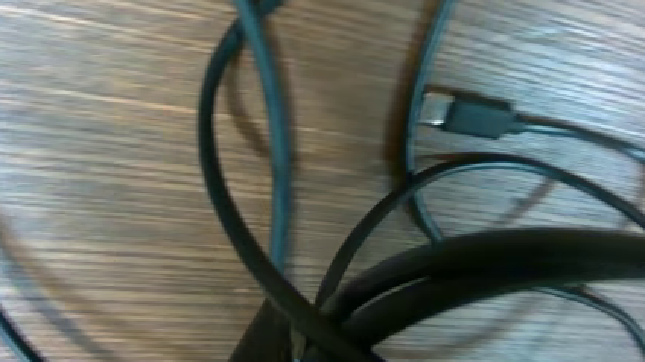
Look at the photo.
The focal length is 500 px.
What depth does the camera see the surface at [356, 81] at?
11.5 centimetres.

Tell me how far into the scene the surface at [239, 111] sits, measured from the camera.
11.0 centimetres.

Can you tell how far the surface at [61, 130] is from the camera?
10.2 centimetres.

